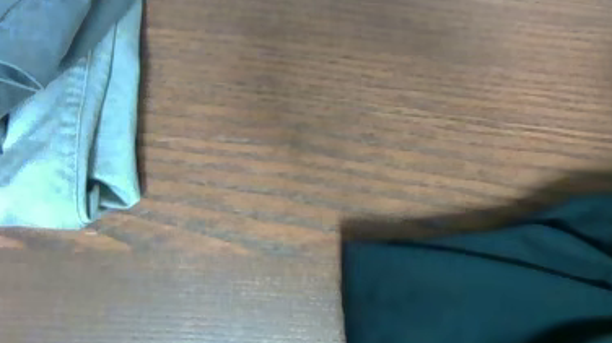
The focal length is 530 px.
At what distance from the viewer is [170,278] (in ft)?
1.087

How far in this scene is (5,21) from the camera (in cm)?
26.3

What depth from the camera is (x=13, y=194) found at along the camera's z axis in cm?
30.1

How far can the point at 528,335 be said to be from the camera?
0.320 meters

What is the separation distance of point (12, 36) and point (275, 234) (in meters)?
0.173

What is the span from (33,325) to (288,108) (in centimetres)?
20.1

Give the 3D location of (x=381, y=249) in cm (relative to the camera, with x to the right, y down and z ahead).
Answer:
(4.9, 5.0, 33.3)

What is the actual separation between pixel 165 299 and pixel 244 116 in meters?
0.125

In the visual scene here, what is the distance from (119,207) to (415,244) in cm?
18.0

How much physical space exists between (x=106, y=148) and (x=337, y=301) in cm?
16.5

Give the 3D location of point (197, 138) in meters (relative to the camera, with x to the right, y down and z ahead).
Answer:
(-0.067, -0.020, 0.346)

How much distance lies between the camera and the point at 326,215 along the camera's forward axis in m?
0.342

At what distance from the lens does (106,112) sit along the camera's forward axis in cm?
31.8

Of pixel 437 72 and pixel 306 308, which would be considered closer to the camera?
pixel 306 308

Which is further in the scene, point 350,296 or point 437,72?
point 437,72

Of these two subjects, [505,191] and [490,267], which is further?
[505,191]

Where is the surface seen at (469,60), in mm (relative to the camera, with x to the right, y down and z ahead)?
(115, -78, 364)

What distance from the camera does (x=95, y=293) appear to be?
32.8 cm

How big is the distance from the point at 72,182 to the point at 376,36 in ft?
0.688

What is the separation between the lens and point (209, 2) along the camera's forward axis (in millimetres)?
360

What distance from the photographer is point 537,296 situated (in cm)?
32.1
